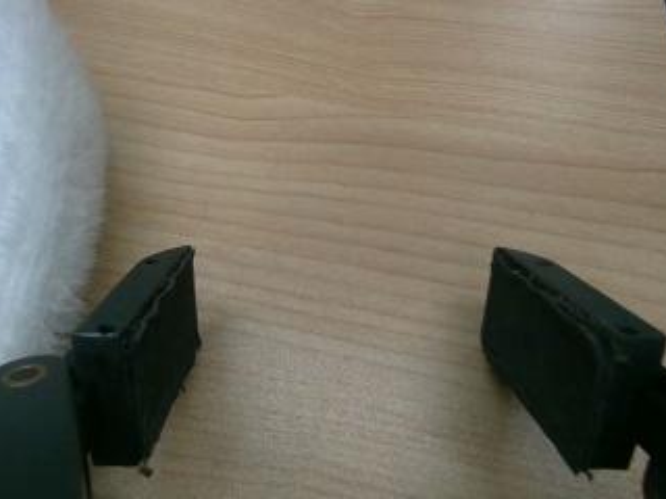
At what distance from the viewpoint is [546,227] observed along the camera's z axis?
123 mm

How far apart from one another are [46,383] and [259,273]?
0.06 m

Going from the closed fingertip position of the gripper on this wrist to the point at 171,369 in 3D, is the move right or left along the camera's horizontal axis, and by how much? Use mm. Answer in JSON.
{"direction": "left", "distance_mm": 28}

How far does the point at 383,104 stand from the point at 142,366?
0.362 feet

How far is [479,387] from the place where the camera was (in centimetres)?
10.2

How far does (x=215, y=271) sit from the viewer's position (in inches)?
4.39

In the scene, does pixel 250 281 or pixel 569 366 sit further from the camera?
pixel 250 281

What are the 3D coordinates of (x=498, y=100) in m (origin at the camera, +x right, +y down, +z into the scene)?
(0.052, -0.047, 0.147)

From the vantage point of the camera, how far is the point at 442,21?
167mm

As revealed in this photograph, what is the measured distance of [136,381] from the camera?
0.06 m

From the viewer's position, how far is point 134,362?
0.06 m

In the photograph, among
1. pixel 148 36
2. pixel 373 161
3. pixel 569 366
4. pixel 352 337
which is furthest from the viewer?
pixel 148 36

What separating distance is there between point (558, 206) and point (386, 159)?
4.9cm

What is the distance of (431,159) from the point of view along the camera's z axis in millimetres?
133

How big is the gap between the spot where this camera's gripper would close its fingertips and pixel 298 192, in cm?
2.8

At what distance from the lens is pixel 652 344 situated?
2.47 inches

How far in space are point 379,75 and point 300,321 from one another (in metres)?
0.09

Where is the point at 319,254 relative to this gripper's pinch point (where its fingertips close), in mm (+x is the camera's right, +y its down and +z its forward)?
(-4, -5, 3)

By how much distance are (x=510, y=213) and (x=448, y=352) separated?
4.4 cm

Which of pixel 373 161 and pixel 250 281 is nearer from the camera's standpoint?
pixel 250 281

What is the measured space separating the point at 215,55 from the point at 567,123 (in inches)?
4.57

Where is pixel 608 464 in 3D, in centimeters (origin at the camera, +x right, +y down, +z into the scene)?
(3.9, 3.1, 6.7)

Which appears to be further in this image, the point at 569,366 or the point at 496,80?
the point at 496,80

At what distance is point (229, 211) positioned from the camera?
12.1 cm

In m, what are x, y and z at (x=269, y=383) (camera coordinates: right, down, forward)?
(-0.014, 0.030, 0.099)

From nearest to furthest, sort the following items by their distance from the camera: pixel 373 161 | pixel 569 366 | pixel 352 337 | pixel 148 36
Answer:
pixel 569 366
pixel 352 337
pixel 373 161
pixel 148 36

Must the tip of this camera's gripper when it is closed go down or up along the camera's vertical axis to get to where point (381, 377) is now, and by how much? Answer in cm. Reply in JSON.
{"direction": "down", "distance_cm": 2.2}
